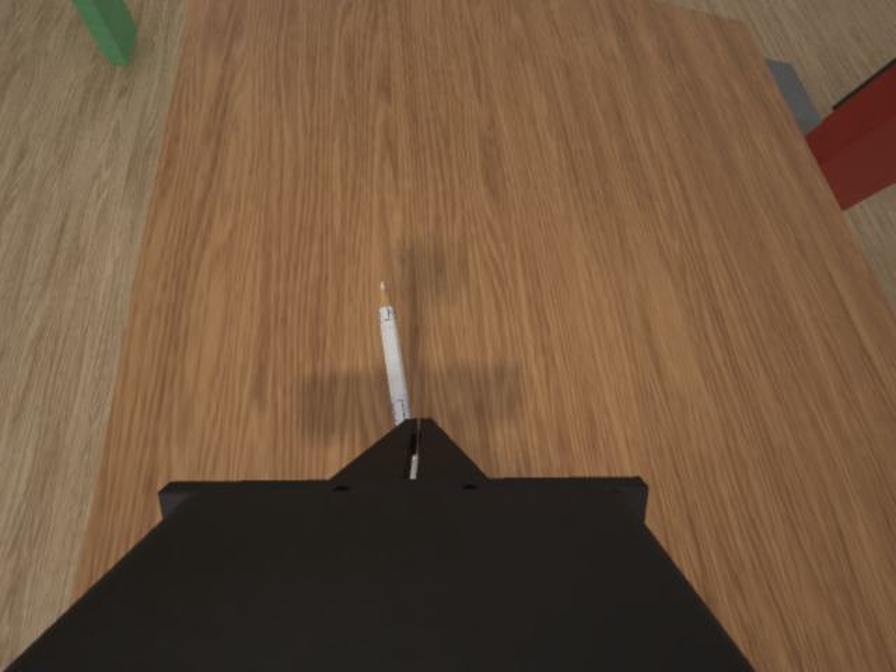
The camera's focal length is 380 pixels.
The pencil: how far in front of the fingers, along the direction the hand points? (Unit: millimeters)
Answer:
85mm
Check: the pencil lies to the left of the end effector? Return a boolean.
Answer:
true
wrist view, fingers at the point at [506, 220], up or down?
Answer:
up
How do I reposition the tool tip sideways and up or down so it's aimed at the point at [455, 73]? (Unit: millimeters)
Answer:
24mm right; 241mm up
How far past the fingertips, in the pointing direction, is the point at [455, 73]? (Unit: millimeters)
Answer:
260mm
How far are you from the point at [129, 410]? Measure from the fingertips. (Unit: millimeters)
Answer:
173mm
